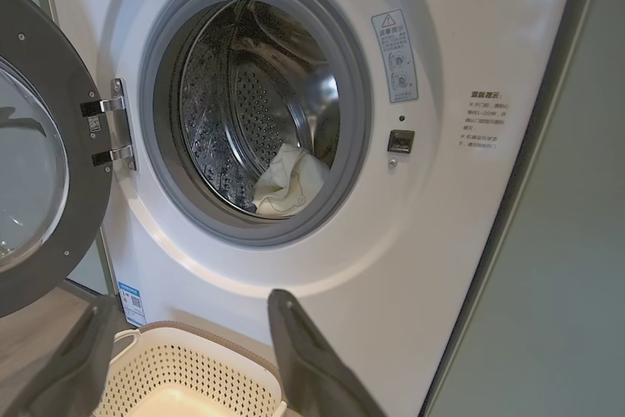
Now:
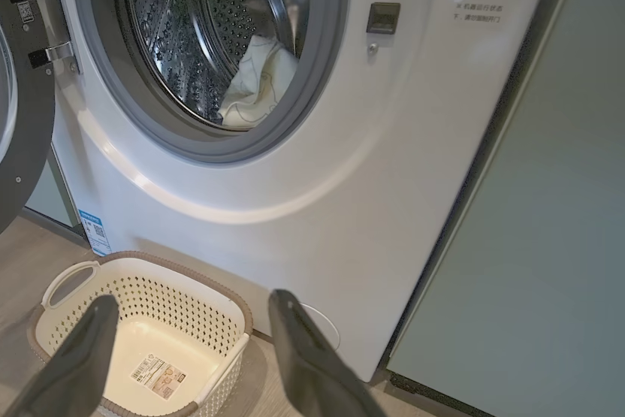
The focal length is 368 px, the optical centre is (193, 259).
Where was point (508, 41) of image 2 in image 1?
[502, 163]
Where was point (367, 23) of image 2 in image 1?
[388, 144]
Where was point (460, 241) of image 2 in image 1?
[478, 319]
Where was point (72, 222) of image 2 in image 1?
[109, 293]
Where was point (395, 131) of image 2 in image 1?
[415, 227]
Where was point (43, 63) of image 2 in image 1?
[105, 162]
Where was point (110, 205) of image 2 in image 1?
[147, 278]
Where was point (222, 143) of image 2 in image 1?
[259, 230]
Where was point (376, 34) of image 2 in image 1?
[395, 152]
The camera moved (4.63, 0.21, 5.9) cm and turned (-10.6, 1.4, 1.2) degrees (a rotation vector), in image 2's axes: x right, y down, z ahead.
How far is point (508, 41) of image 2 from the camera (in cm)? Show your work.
Match in image 1: (502, 163)
Lens distortion: too large to triangulate
Estimated depth: about 23.3 cm
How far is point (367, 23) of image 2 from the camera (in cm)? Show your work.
Match in image 1: (388, 144)
Lens distortion: too large to triangulate
Estimated depth: about 28.8 cm
